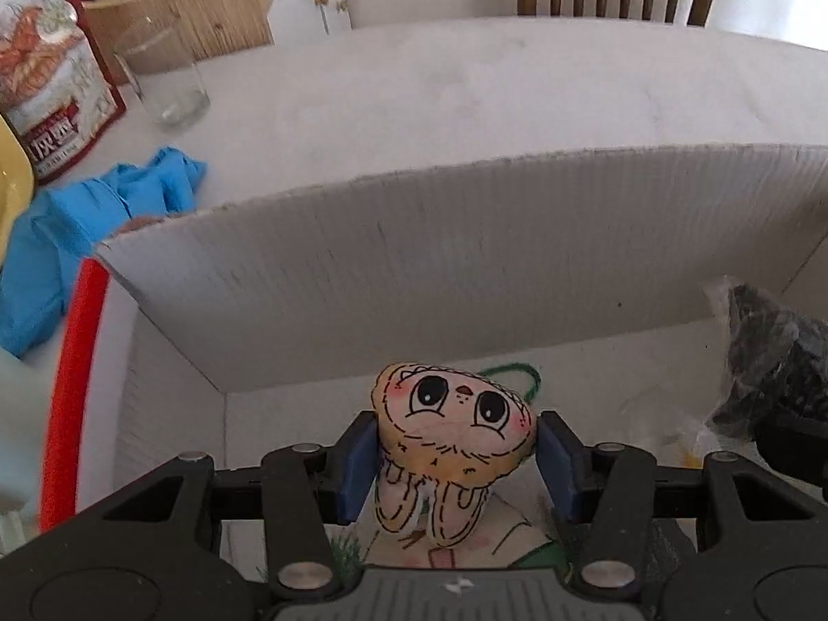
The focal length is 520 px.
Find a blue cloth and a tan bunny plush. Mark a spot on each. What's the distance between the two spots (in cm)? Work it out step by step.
Blue cloth: at (62, 224), depth ~ 22.2 cm
Tan bunny plush: at (453, 430), depth ~ 14.1 cm
Difference in the image plane ~ 22.9 cm
Depth difference = 22.2 - 14.1 = 8.1 cm
Straight-line distance = sqrt(difference in the image plane**2 + depth difference**2) = sqrt(22.9**2 + 8.1**2) = 24.3 cm
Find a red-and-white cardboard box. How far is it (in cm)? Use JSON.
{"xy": [234, 333], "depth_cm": 18.1}
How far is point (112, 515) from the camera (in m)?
0.07
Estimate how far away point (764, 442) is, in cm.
12.2
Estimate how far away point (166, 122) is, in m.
0.32
